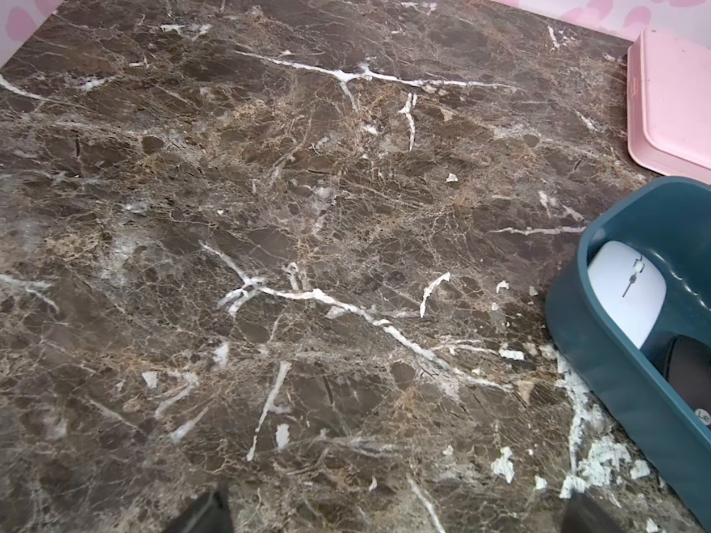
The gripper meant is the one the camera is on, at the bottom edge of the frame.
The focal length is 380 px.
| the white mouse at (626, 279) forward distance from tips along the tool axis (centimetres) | 18.5 |
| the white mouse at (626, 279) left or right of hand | right |
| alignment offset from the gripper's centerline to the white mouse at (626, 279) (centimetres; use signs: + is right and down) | (16.7, 2.4) |
